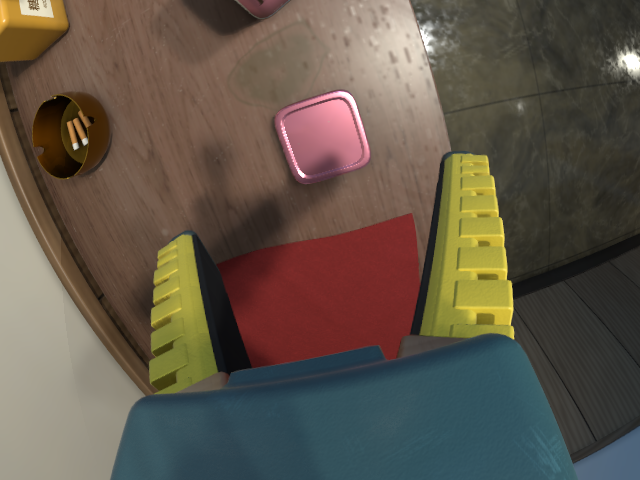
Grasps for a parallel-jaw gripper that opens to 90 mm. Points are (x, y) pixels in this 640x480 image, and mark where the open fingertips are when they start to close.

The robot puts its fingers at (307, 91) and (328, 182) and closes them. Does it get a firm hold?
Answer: Yes

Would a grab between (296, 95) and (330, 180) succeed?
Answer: Yes

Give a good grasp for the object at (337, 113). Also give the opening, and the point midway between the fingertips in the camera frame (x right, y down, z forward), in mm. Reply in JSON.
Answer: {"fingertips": [[278, 150], [369, 122]], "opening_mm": 90, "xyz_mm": [3, -98, 300]}

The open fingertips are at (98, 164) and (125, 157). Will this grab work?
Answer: No

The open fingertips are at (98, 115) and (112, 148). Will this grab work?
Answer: No

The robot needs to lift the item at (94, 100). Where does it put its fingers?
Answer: [[88, 123], [117, 100]]

